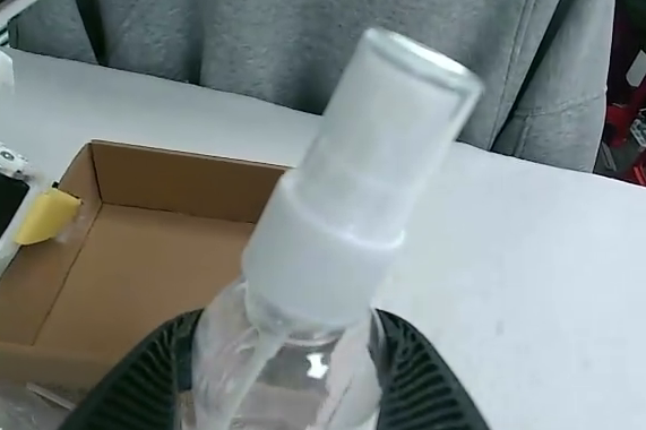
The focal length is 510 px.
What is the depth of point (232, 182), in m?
0.342
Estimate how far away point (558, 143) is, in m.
0.486
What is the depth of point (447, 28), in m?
0.440
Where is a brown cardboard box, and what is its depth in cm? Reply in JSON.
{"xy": [154, 243], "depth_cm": 34.4}
